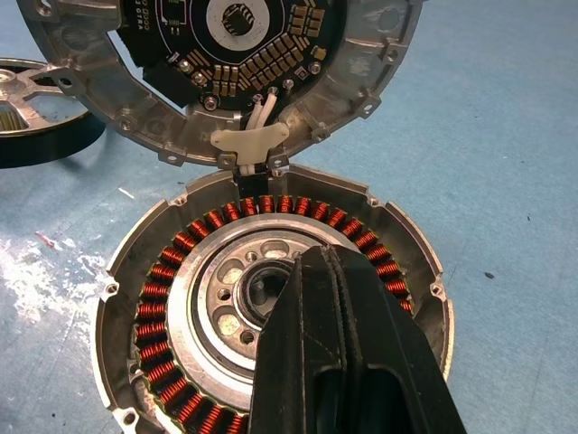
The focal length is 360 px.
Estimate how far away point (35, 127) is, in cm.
14.8
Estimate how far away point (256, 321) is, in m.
0.102
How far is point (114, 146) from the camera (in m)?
0.179
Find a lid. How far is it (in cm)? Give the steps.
Pixel: (320, 59)
Endpoints: (59, 84), (386, 84)
Apparent size = 386 - 59 = 327 px
True size ~ 9.1 cm
Distance from the camera = focal length * true size / apparent size = 360 * 9.1 / 327 = 10.0 cm
